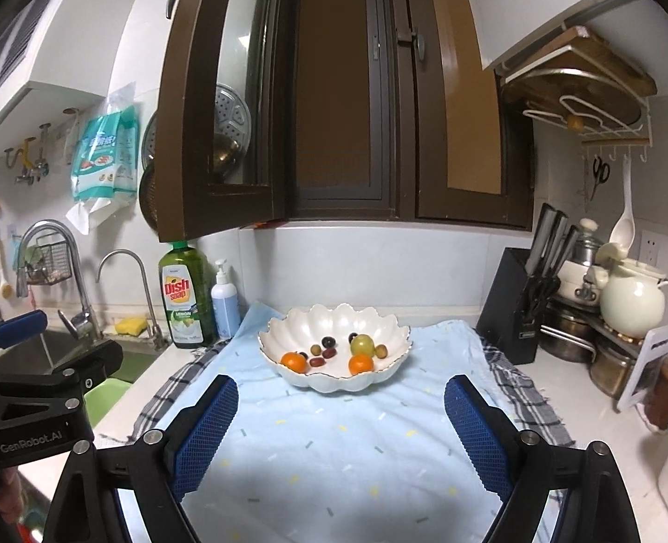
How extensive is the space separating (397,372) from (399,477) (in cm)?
23.7

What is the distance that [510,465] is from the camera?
2.22 inches

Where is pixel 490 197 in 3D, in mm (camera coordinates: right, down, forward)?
(412, -205, 663)

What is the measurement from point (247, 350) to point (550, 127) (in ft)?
3.122

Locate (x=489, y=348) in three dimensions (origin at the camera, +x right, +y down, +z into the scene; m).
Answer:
(0.342, 0.164, 0.546)

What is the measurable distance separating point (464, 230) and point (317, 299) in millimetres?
390

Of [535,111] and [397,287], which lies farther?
[397,287]

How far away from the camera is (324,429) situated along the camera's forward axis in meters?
0.365

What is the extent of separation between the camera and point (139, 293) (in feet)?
2.249

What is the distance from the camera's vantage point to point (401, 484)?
26.5 cm

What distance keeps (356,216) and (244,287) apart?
33.4 cm

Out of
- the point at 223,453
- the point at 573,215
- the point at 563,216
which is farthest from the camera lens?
the point at 573,215

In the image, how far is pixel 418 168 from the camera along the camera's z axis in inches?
25.79

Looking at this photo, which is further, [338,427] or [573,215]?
[573,215]

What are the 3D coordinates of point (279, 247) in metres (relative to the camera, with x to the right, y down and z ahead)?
(-0.124, -0.056, 0.644)

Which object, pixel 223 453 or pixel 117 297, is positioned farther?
pixel 117 297

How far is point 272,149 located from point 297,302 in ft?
1.175

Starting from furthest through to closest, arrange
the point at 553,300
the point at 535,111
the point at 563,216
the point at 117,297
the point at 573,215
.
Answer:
the point at 117,297 → the point at 573,215 → the point at 553,300 → the point at 535,111 → the point at 563,216

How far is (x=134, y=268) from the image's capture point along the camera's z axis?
66.6 centimetres

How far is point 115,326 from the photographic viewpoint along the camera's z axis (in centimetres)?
64.0

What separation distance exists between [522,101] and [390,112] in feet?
1.146

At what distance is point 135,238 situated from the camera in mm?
643

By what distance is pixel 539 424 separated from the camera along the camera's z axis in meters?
0.321
